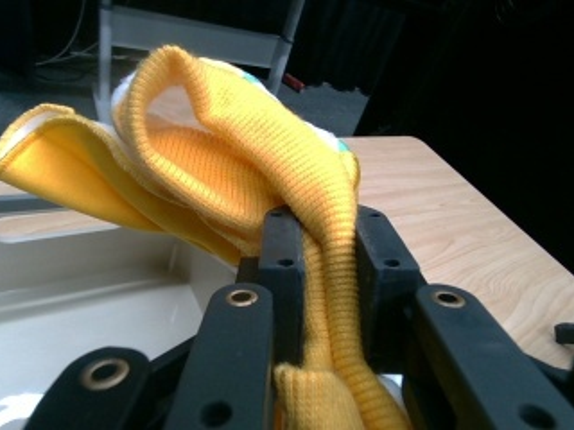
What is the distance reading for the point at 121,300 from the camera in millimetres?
300

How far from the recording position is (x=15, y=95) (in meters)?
1.46

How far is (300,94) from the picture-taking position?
2.32 m

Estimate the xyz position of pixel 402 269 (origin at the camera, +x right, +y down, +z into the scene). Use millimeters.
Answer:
(22, 11, 76)

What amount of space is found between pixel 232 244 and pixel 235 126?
44mm

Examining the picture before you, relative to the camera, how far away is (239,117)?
103 millimetres

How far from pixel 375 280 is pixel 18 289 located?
29.0 cm

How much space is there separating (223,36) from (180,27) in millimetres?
183

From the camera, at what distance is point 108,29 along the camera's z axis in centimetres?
137.6

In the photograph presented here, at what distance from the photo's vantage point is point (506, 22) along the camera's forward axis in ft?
3.68

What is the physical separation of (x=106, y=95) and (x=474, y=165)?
1.36 meters

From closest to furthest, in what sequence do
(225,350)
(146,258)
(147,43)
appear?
1. (225,350)
2. (146,258)
3. (147,43)

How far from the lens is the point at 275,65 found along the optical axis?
1784mm

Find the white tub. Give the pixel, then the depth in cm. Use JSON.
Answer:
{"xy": [38, 296], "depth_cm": 27.9}

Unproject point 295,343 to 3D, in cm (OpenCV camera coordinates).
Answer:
(0.2, 2.6, 7.9)

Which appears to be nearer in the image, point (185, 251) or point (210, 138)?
point (210, 138)

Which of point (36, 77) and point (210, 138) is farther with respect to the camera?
point (36, 77)

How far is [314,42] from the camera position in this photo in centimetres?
225.7
